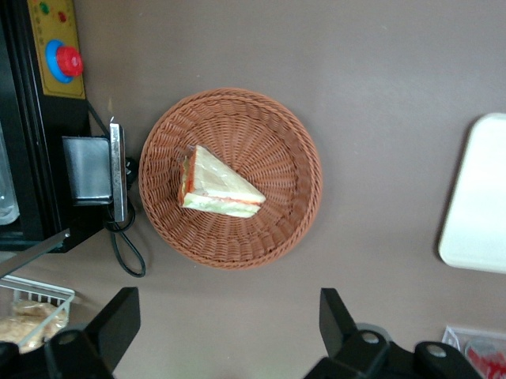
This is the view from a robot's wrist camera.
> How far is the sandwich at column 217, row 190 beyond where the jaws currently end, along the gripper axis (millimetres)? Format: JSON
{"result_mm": 276}
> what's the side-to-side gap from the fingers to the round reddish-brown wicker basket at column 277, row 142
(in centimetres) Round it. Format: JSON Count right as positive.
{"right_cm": 5}
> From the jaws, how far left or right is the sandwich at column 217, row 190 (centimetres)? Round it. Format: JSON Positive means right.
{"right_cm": -4}
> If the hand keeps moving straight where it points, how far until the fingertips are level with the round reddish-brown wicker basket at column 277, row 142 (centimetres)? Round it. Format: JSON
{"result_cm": 36}
